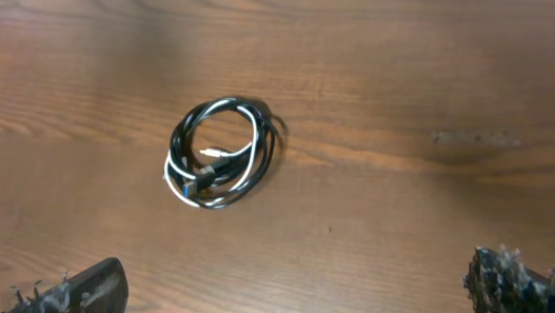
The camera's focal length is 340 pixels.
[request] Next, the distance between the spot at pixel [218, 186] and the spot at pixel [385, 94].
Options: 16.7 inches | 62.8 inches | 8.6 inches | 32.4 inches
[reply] 8.6 inches
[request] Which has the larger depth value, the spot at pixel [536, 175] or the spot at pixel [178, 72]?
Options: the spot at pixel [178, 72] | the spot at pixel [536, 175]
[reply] the spot at pixel [178, 72]
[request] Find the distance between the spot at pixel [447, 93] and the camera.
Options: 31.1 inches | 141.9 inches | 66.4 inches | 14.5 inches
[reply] 14.5 inches
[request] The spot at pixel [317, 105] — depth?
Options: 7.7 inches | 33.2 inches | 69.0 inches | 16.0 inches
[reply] 16.0 inches
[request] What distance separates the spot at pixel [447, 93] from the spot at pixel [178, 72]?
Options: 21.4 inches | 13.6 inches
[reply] 13.6 inches
